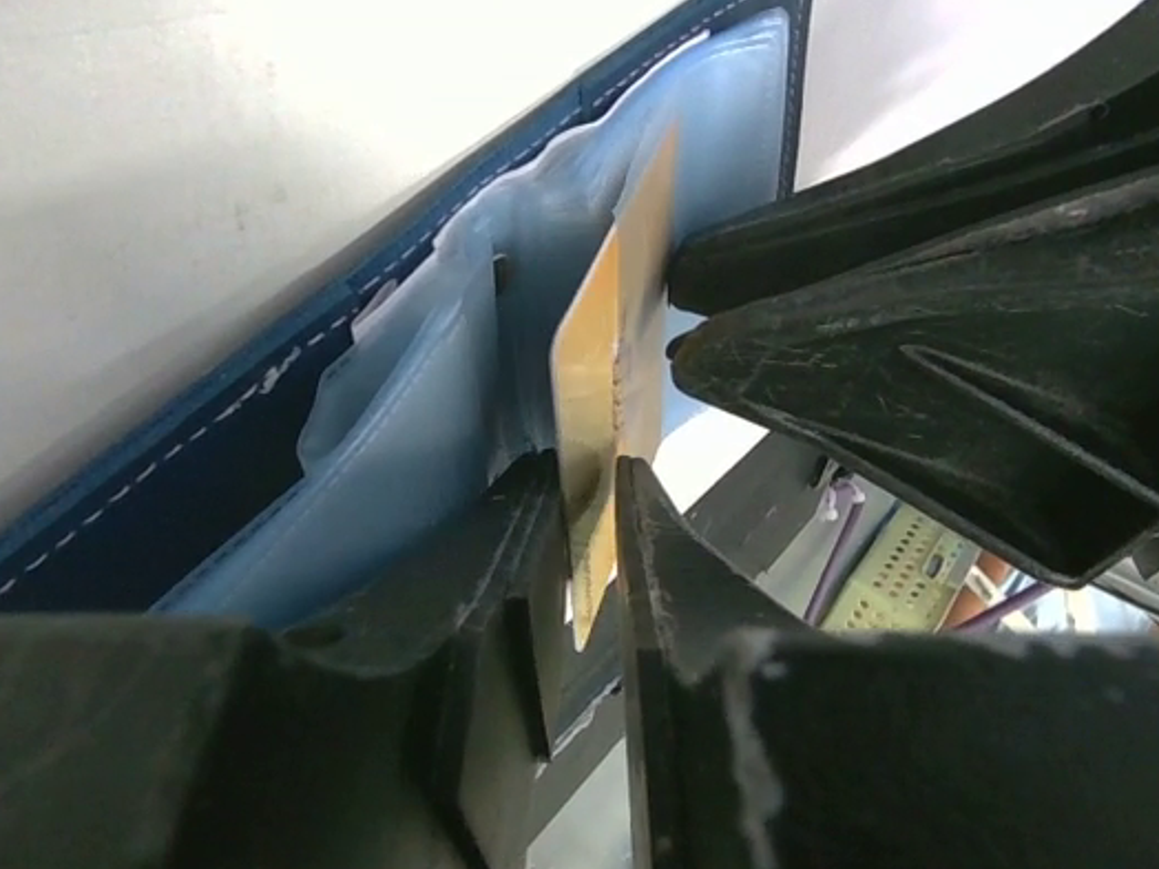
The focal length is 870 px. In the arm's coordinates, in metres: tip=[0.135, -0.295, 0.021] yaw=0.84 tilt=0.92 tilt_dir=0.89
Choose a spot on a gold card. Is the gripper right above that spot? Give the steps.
Gold card: pixel (604, 357)
Where the gripper would land: (547, 436)
Error right in the picture ≈ 0.000 m
Error up in the picture ≈ 0.030 m
Picture right, in the arm's axes = (cos(yaw), sin(yaw)) = (cos(0.84), sin(0.84)) = (0.667, 0.745)
Picture up, in the arm's axes = (-sin(yaw), cos(yaw)) = (-0.745, 0.667)
Move = error right × picture right + error up × picture up = 0.000 × (0.667, 0.745) + 0.030 × (-0.745, 0.667) = (-0.022, 0.020) m
New position = tip + move = (0.135, -0.295) + (-0.022, 0.020) = (0.113, -0.275) m
Distance to move = √((-0.022)² + 0.020²) = 0.030 m
Lined up (within 0.02 m)? 0.030 ≥ 0.02, so no
